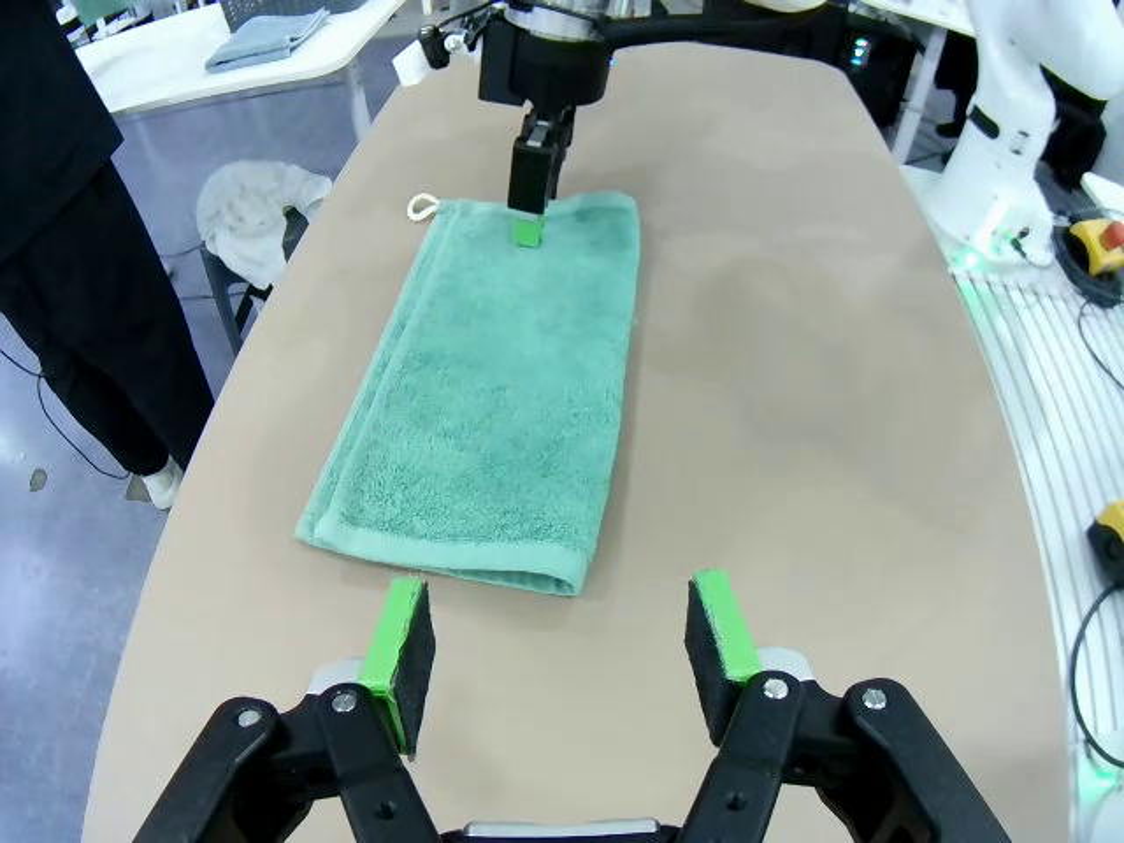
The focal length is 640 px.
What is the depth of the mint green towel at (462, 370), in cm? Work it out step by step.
Actual span ≈ 18.1 cm
Opposite edges: (374, 353), (622, 403)
Span in pixels = √((622 - 374)² + (403 - 353)²) = 253 px
Distance from the camera = focal length · actual span / span in pixels = 640 · 18.1 / 253 = 45.8 cm
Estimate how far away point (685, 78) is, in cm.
70.3
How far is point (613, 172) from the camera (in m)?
0.57
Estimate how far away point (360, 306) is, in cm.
47.6
